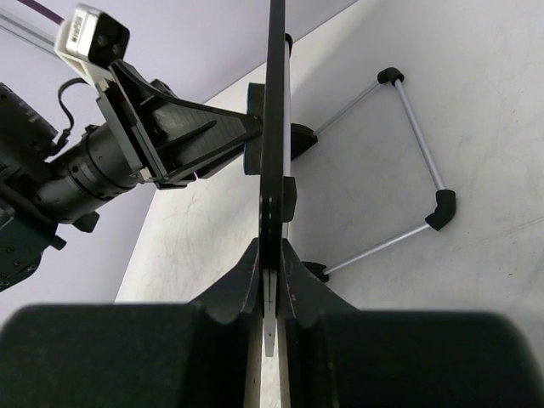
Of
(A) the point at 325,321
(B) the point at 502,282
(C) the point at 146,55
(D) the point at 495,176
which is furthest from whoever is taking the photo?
(C) the point at 146,55

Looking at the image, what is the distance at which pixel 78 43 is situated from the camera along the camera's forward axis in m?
0.259

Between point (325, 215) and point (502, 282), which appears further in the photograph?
point (325, 215)

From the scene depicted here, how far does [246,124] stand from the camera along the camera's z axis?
25.8 centimetres

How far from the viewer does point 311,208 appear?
313mm

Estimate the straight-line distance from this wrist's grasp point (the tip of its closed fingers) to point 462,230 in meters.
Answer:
0.122

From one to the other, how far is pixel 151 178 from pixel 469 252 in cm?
22.3

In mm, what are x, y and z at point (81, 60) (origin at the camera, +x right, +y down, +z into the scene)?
(-153, -118, 261)

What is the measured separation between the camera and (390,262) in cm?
22.5

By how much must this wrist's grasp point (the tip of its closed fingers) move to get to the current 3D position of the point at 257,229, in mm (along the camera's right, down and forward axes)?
(-17, 6, 229)

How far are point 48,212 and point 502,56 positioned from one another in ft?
1.199

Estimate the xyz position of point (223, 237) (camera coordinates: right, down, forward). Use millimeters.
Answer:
(-66, 38, 437)

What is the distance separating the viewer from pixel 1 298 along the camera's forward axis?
2.176ft

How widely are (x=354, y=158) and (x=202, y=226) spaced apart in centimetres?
28.6

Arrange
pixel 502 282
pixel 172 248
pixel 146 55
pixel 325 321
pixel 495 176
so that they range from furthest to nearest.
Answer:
pixel 146 55, pixel 172 248, pixel 495 176, pixel 502 282, pixel 325 321

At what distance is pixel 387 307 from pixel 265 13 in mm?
424

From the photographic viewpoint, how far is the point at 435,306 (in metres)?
0.191

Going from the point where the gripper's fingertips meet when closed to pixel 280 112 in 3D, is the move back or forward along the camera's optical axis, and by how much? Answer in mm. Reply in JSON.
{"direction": "back", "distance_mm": 45}

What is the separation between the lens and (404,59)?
288 millimetres

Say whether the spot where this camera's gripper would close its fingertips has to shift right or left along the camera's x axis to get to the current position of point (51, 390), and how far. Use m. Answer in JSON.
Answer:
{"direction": "left", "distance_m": 0.018}

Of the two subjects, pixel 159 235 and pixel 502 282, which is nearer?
pixel 502 282

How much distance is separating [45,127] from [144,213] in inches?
22.41

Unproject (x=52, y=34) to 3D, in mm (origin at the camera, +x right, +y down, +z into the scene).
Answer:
(-458, -362, 682)

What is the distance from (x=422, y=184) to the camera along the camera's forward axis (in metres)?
0.227

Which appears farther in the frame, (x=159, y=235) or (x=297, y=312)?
(x=159, y=235)

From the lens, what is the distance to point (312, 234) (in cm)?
30.0

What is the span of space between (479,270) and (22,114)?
338 mm
